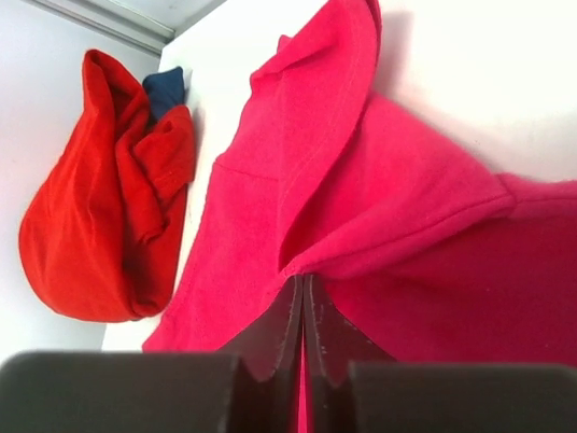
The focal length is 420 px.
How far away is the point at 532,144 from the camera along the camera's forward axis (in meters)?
0.131

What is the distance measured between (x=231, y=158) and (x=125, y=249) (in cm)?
12.4

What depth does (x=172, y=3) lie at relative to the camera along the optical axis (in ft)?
1.515

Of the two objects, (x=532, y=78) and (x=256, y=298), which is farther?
(x=256, y=298)

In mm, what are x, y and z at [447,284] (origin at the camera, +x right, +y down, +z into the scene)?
(52, 22, 134)

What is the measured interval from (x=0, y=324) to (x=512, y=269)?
52.2cm

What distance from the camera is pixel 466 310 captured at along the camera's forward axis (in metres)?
0.128

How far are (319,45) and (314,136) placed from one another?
0.044m

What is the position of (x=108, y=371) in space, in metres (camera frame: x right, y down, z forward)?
(-0.014, 0.012, 0.033)

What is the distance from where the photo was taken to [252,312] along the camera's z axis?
0.725ft

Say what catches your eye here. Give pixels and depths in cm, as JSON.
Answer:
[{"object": "pink shirt", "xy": [389, 211], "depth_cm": 14.1}]

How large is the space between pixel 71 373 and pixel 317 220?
15.8cm

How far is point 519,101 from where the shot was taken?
0.138 meters

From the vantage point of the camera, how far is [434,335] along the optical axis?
5.32 inches

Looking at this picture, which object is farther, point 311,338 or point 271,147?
point 271,147

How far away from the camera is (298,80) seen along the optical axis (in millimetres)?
216

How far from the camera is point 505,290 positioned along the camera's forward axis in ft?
0.394

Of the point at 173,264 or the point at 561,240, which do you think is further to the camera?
the point at 173,264
